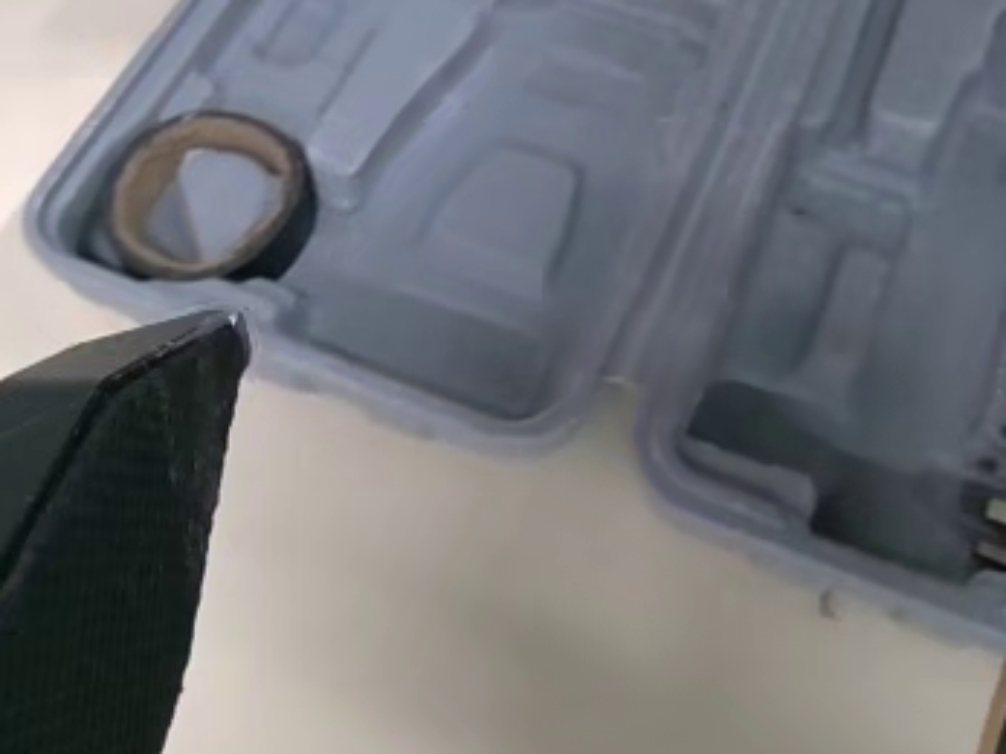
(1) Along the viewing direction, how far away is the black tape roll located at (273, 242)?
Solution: About 9.0in from the camera.
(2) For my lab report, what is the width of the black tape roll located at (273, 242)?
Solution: Somewhere near 1.7in.
